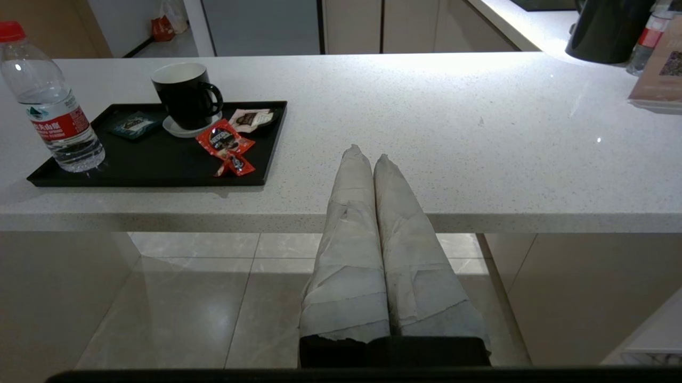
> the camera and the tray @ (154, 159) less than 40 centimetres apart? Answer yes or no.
no
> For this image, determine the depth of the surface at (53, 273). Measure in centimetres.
Measured from the camera, the surface at (53, 273) is 105.6 centimetres away.
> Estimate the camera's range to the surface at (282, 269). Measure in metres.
In this image, the depth of the surface at (282, 269) is roughly 1.420 metres.
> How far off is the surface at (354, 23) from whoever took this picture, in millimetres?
The surface at (354, 23) has a depth from the camera of 1991 millimetres.
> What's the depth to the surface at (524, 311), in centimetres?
Seen from the camera, the surface at (524, 311) lies at a depth of 112.8 centimetres.
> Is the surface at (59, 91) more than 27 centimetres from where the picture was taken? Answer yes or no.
yes
